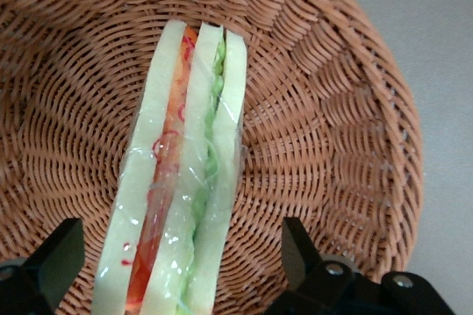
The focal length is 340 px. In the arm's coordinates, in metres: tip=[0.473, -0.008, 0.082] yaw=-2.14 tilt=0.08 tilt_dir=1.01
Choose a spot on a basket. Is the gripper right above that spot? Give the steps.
Basket: at (311, 75)
Spot straight below the gripper: (200, 223)
Offset right in the picture ~ 0.060 m
Offset up in the picture ~ 0.067 m
Picture right, in the arm's axes = (cos(yaw), sin(yaw)) = (cos(-2.14), sin(-2.14)) = (-0.539, -0.842)
Picture up, in the arm's axes = (-sin(yaw), cos(yaw)) = (0.842, -0.539)
Move = offset right * picture right + offset up * picture up = 0.060 * (-0.539, -0.842) + 0.067 * (0.842, -0.539) = (0.024, -0.087) m
Target = tip + move = (0.473, -0.008) + (0.024, -0.087) = (0.497, -0.095) m
Length of the move = sqrt(0.024**2 + (-0.087)**2) = 0.090 m
Lined up (within 0.02 m)? 0.090 >= 0.02, so no
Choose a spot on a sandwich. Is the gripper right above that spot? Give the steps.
Sandwich: at (182, 189)
Spot straight below the gripper: (200, 223)
Offset right in the picture ~ -0.004 m
Offset up in the picture ~ 0.025 m
Picture right, in the arm's axes = (cos(yaw), sin(yaw)) = (cos(-2.14), sin(-2.14)) = (-0.539, -0.842)
Picture up, in the arm's axes = (-sin(yaw), cos(yaw)) = (0.842, -0.539)
Move = offset right * picture right + offset up * picture up = -0.004 * (-0.539, -0.842) + 0.025 * (0.842, -0.539) = (0.023, -0.010) m
Target = tip + move = (0.473, -0.008) + (0.023, -0.010) = (0.496, -0.018) m
Length of the move = sqrt(0.023**2 + (-0.010)**2) = 0.025 m
Lined up (within 0.02 m)? 0.025 >= 0.02, so no
